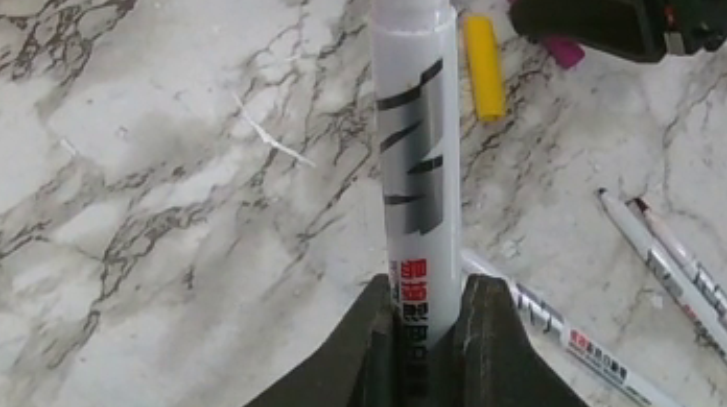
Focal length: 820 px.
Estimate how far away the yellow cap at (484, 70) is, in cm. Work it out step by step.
Real size ≈ 4.3 cm
Edges: (475, 16), (493, 119)
Size in the image = sqrt((493 - 475)^2 + (119 - 16)^2) = 105 px
Distance from the camera = focal length * real size / size in the image = 820 * 4.3 / 105 = 33.6 cm
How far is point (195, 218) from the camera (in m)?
0.274
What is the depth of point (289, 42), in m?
0.303
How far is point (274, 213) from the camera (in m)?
0.286
